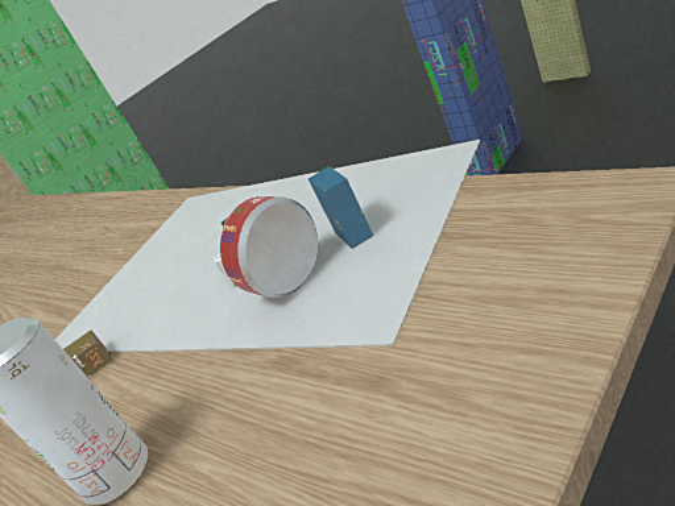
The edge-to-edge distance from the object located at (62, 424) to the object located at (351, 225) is 24 cm.
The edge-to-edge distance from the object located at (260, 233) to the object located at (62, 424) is 14 cm.
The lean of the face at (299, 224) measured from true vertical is 0°.
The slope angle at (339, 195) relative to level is 90°.
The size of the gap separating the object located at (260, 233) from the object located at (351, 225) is 2 cm.
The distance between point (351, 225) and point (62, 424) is 28 cm.
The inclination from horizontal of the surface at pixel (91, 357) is 90°.
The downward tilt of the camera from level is 29°.
